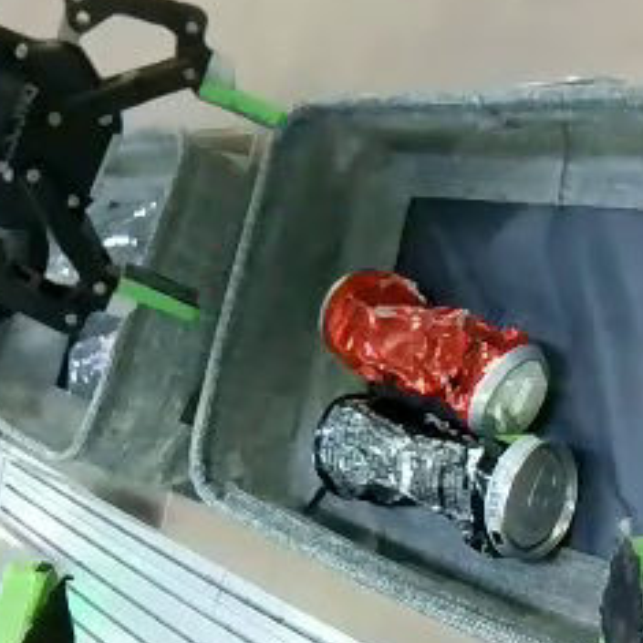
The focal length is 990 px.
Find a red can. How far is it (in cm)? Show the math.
Position in the image: (439, 354)
Endpoints: (415, 391), (454, 307)
Size in the image = √((454 - 415)² + (391 - 307)²) = 93 px
Actual size ≈ 4.5 cm
Distance = focal length × actual size / size in the image = 990 × 4.5 / 93 = 47.9 cm
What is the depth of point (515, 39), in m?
0.538
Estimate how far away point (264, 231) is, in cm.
53.6
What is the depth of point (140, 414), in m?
0.582
